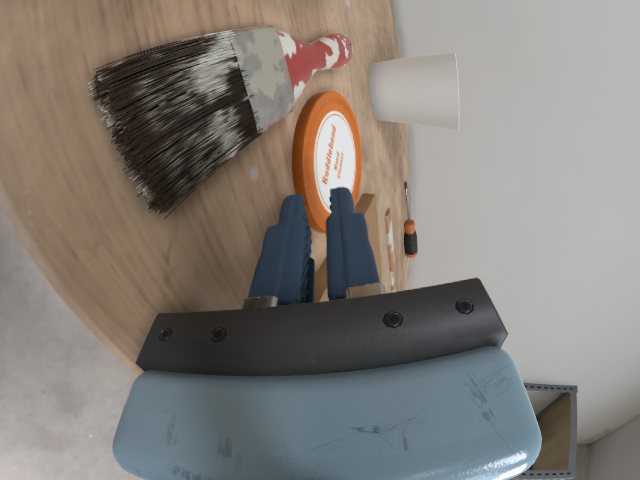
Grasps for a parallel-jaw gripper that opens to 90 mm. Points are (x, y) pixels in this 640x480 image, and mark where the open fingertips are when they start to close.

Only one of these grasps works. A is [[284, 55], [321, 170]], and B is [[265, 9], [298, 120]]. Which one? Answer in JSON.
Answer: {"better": "B", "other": "finger_hits_object"}

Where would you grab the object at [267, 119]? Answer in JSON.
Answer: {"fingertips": [[267, 17], [293, 115]]}

